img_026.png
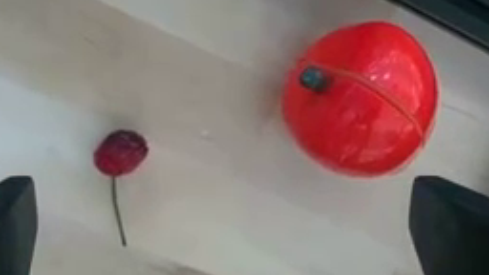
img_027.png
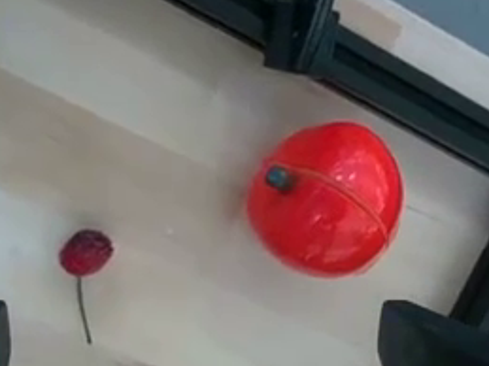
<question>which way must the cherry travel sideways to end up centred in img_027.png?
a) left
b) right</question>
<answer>b</answer>
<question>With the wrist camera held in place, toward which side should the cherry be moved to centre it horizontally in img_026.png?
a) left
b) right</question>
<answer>b</answer>
